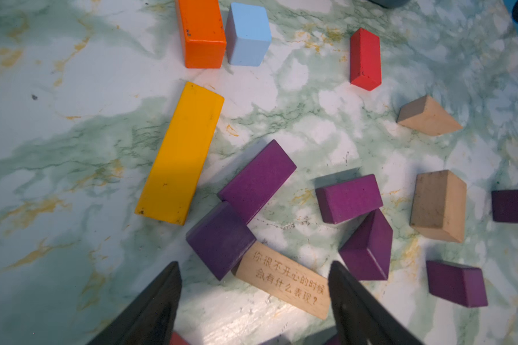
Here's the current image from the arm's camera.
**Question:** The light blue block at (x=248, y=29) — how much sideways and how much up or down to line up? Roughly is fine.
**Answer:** 2 mm left and 106 mm up.

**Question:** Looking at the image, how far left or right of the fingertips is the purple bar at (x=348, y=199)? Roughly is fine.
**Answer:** 84 mm right.

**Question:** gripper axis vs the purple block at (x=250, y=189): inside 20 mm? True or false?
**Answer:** True.

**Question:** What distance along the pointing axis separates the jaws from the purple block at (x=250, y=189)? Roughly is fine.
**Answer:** 55 mm.

